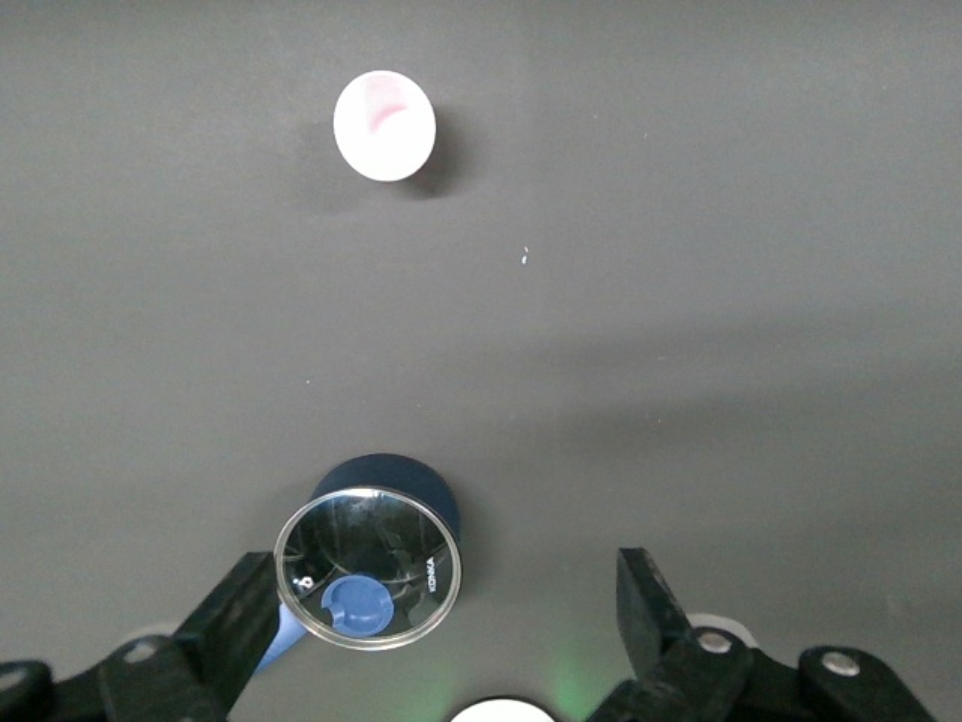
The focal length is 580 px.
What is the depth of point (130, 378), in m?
0.569
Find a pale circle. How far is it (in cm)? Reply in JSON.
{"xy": [385, 128], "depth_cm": 49.3}
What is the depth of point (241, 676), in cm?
12.7
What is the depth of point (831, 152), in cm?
51.5
